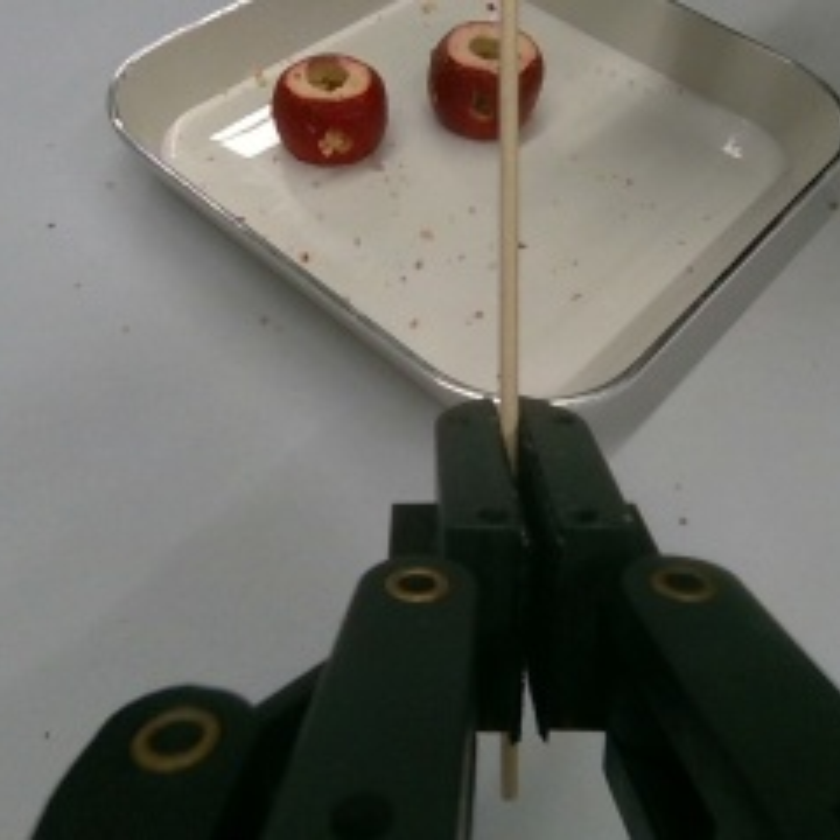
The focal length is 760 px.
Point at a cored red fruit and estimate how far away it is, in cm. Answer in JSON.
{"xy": [327, 106], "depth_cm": 18.4}
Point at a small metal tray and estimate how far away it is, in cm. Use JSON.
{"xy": [687, 131], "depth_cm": 21.5}
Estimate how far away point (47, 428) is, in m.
0.155
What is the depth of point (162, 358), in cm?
16.6
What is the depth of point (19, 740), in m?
0.124
